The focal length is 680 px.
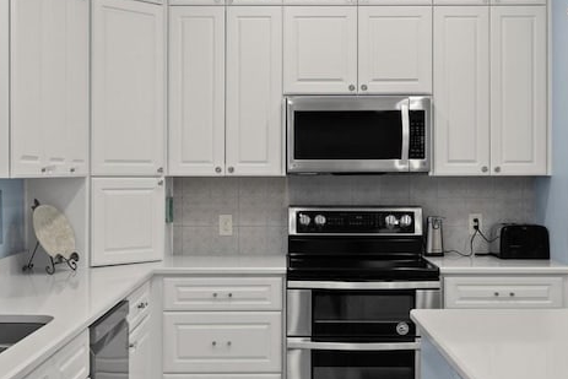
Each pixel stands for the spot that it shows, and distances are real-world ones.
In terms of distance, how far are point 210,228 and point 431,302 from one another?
1.34 metres

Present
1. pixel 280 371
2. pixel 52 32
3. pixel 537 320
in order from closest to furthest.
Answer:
pixel 537 320 < pixel 52 32 < pixel 280 371

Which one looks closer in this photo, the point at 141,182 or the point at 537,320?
the point at 537,320

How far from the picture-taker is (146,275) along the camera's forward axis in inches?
127

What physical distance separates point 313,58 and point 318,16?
22 centimetres

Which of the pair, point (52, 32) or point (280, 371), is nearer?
point (52, 32)

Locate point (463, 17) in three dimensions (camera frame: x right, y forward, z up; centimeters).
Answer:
(96, 363, 92)

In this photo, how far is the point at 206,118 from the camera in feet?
12.0

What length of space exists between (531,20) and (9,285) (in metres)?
2.91

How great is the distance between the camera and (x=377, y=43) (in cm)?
364

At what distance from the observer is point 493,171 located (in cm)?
367

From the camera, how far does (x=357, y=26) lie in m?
3.63

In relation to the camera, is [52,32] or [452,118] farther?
[452,118]

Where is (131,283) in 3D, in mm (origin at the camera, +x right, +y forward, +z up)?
(-639, 2901, -396)

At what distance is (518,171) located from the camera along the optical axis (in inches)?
144

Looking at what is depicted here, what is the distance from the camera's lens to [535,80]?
365 centimetres

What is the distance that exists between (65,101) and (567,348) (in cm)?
224

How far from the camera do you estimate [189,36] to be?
11.9ft

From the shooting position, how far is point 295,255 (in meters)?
3.79

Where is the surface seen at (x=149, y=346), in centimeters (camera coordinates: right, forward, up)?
(-63, 325, -74)

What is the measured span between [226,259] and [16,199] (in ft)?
3.71

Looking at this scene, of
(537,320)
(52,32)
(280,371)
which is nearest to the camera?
(537,320)

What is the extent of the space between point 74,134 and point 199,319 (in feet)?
3.55
